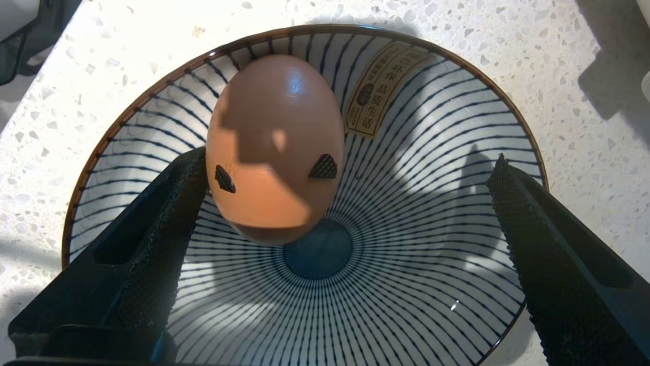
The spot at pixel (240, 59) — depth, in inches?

5

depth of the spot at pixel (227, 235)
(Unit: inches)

6

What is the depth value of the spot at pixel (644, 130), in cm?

18

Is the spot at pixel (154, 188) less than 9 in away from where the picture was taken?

Yes.

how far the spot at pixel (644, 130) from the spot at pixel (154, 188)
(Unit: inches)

9

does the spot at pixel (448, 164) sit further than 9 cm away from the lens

Yes.

